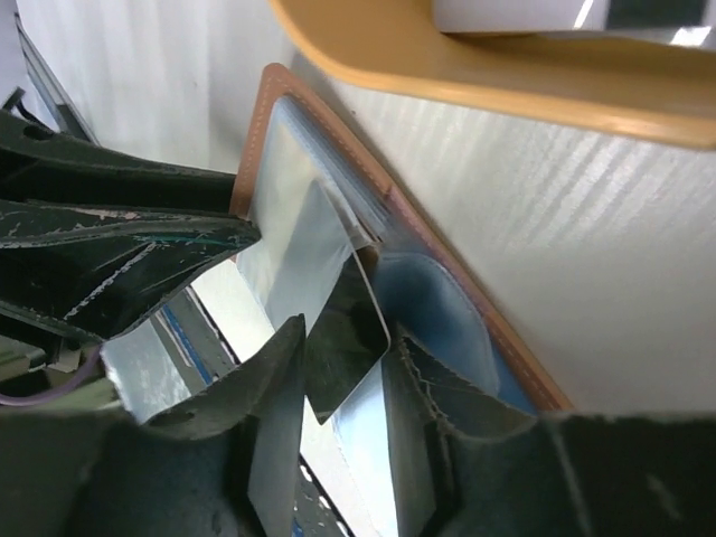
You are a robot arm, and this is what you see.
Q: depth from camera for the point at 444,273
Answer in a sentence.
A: The z-distance from the camera to the point at 444,273 is 12 cm.
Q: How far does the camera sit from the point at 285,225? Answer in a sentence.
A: The camera's distance to the point at 285,225 comes out to 17 cm.
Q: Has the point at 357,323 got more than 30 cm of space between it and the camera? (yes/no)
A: no
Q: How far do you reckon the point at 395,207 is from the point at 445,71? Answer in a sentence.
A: Taking depth into account, the point at 395,207 and the point at 445,71 are 7 cm apart.
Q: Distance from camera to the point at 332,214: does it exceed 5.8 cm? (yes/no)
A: yes
